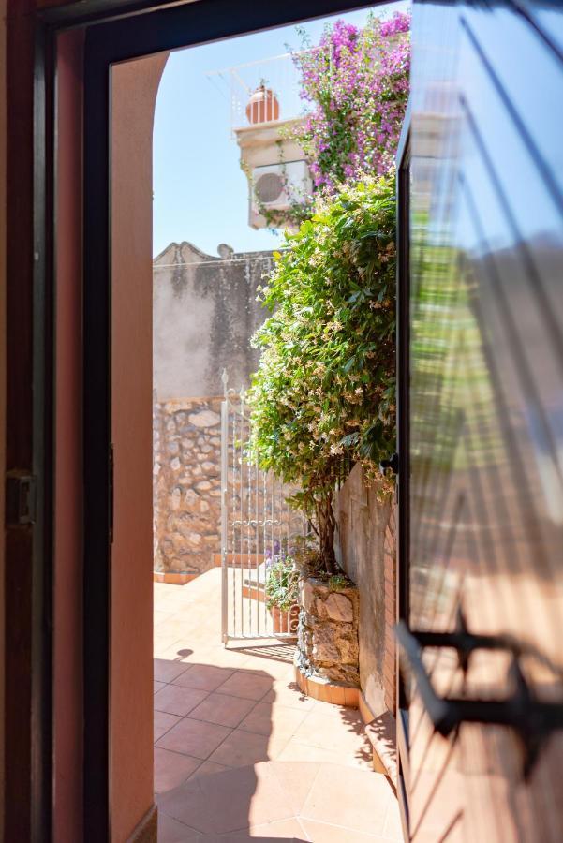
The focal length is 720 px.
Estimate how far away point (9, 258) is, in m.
1.82
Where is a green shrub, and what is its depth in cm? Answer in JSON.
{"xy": [328, 351], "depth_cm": 343.7}
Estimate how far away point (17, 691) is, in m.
1.81
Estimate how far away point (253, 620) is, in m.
5.17
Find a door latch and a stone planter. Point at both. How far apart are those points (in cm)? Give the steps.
Door latch: at (21, 499), depth ~ 179.5 cm
Stone planter: at (328, 633), depth ~ 382.3 cm
Gap across the image ~ 130.3 cm
Depth gap = 382.3 - 179.5 = 202.8 cm
Straight-line distance = sqrt(gap across the image**2 + depth gap**2) = sqrt(130.3**2 + 202.8**2) = 241.1 cm
